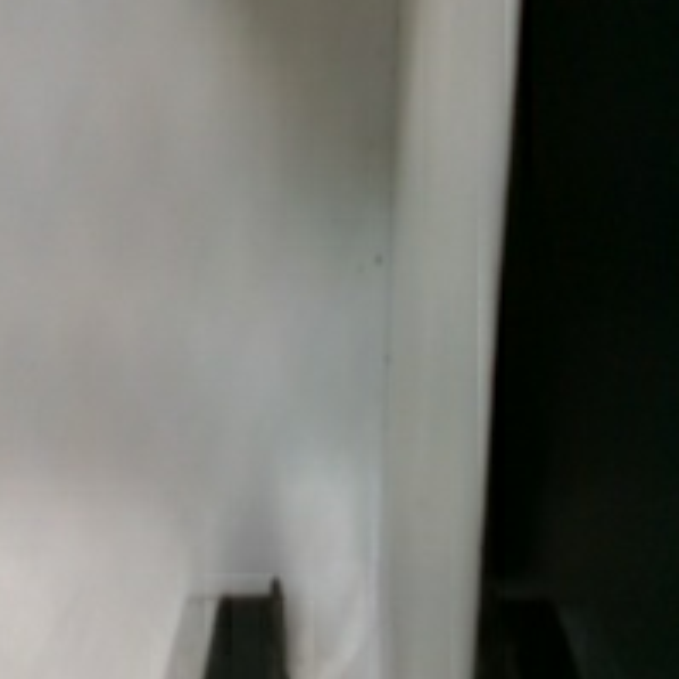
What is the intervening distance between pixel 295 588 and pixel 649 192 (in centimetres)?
5.9

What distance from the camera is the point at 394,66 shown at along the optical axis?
6.8cm

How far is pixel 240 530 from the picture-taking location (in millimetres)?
77

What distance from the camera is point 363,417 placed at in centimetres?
7.6

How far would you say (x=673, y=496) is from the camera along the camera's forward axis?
0.082 meters

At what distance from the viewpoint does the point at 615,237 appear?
2.94 inches

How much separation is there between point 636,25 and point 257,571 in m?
0.066

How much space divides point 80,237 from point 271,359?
0.025 metres

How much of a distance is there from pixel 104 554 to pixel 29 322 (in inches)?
0.80

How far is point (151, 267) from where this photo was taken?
0.070 meters

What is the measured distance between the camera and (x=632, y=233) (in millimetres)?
75

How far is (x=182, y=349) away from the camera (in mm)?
72

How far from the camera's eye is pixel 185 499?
0.248 ft

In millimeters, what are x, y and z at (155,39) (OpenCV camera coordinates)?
(-22, -20, 66)

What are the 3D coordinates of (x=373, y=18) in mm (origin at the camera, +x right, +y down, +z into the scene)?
(4, -22, 67)

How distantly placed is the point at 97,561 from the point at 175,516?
0.012m

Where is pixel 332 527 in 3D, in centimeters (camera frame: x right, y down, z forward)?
(-0.1, 1.5, 7.8)
